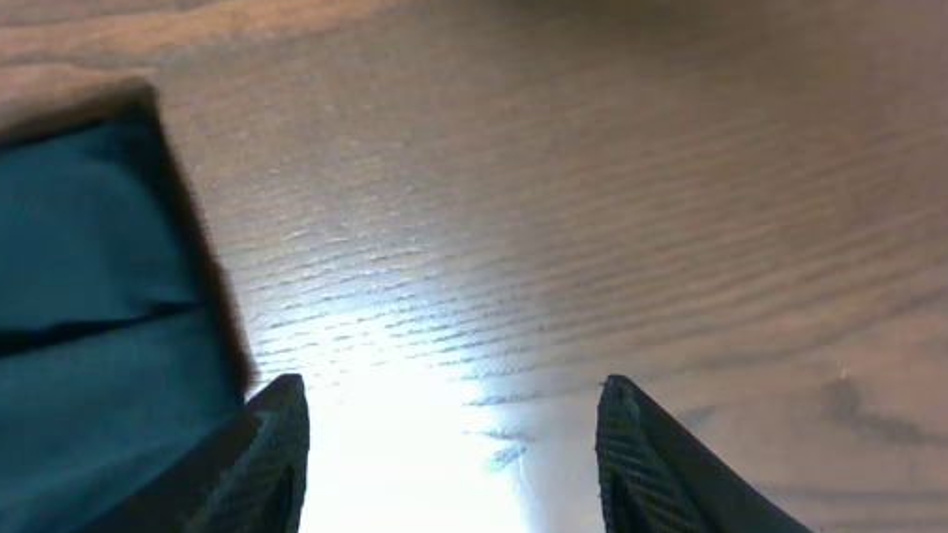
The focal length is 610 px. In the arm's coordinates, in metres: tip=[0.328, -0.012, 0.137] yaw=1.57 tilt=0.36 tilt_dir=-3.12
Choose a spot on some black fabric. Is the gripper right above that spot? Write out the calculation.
Black fabric: pixel (49, 381)
Going straight down, the gripper lands at: (459, 263)
Offset right in the picture: about -0.163 m
Offset up in the picture: about -0.048 m
Picture right, in the arm's axes = (cos(yaw), sin(yaw)) = (cos(1.57), sin(1.57)) = (0.001, 1.000)
Picture up, in the arm's axes = (-sin(yaw), cos(yaw)) = (-1.000, 0.001)
Move = offset right * picture right + offset up * picture up = -0.163 * (0.001, 1.000) + (-0.048) * (-1.000, 0.001) = (0.048, -0.163) m
New position = tip + move = (0.328, -0.012) + (0.048, -0.163) = (0.376, -0.175) m
Distance to move = sqrt(0.048^2 + (-0.163)^2) = 0.170 m
Lined up (within 0.02 m)? 0.170 >= 0.02, so no
